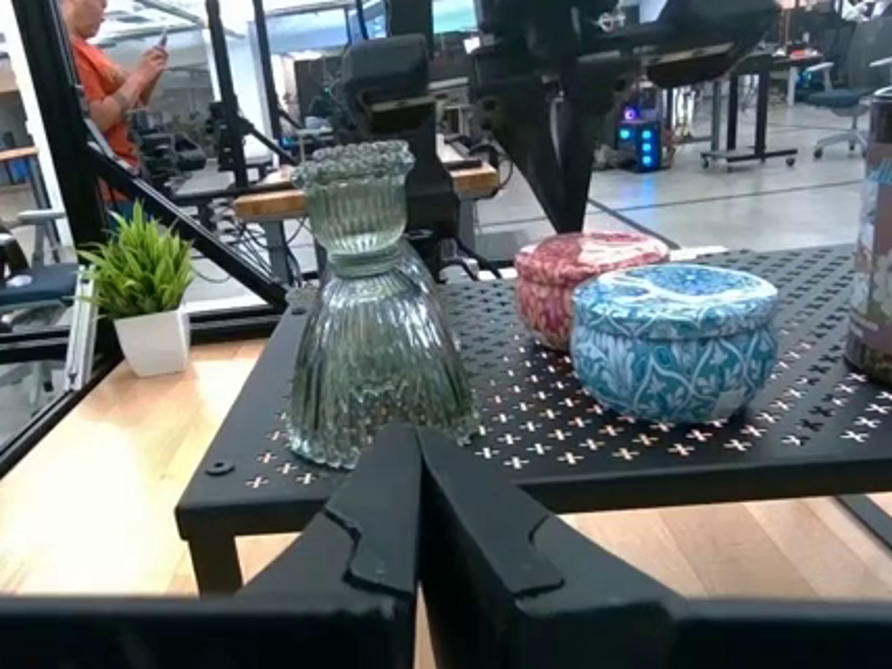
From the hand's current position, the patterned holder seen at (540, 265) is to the right.
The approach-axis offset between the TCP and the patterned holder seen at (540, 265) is 173 millimeters.
